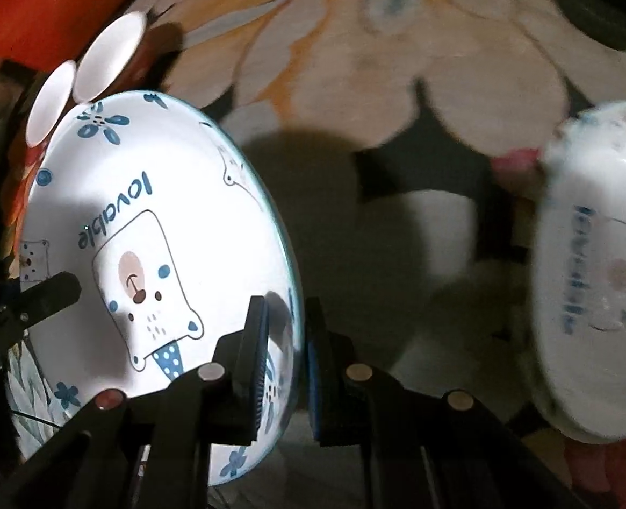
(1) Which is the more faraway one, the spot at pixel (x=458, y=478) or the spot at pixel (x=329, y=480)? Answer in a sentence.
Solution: The spot at pixel (x=329, y=480) lies farther out.
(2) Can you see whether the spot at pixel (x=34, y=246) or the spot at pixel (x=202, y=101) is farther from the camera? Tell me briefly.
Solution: The spot at pixel (x=202, y=101), by depth.
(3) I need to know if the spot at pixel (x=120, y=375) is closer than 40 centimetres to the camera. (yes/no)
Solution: Yes.
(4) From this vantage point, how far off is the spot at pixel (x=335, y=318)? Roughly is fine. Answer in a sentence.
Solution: The spot at pixel (x=335, y=318) sits about 20 centimetres away.
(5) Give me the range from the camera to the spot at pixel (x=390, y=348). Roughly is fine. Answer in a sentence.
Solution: Its depth is about 19 centimetres.
